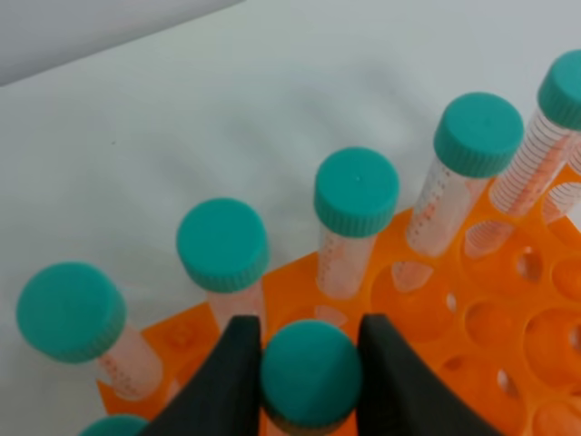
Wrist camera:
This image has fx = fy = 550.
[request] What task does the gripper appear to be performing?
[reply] Handling a capped tube at a rack
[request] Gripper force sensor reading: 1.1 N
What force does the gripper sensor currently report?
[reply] The gripper force sensor reports 1.1 N.
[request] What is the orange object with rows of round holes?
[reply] A test tube rack
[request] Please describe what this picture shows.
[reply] Dark gripper fingers are positioned around a green-capped tube at an orange rack that holds several similar tubes on a pale surface.
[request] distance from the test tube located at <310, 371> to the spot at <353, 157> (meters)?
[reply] 0.06 meters
